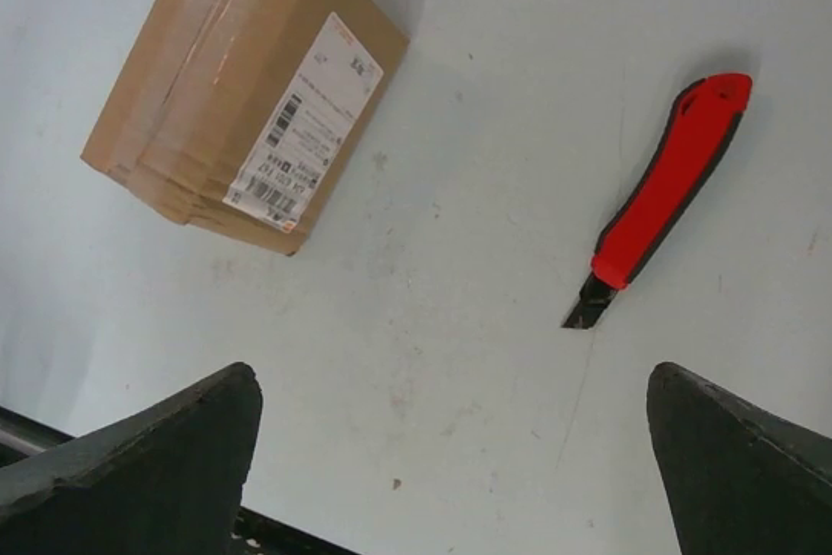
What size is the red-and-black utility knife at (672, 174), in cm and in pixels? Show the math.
Real size ≈ 17.1 cm
Endpoints: (587, 327), (729, 73)
Size in the image = √((729 − 587)² + (327 − 73)²) = 291 px
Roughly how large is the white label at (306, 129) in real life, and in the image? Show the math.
Real size ≈ 12.9 cm
Endpoints: (256, 217), (358, 41)
Size in the image = √((358 − 256)² + (217 − 41)²) = 203 px
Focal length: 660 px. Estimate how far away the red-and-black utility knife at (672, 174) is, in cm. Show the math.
Distance from the camera = focal length × real size ÷ size in the image = 660 × 17.1 ÷ 291 = 38.8 cm
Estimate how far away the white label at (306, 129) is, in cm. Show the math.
Distance from the camera = focal length × real size ÷ size in the image = 660 × 12.9 ÷ 203 = 41.9 cm
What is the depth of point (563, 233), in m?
0.426
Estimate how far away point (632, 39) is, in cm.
42.2
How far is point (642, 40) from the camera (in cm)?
42.0
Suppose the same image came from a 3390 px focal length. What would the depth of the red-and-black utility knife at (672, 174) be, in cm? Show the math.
Distance from the camera = focal length × real size ÷ size in the image = 3390 × 17.1 ÷ 291 = 199.2 cm
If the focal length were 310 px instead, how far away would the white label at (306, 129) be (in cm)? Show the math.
Distance from the camera = focal length × real size ÷ size in the image = 310 × 12.9 ÷ 203 = 19.7 cm
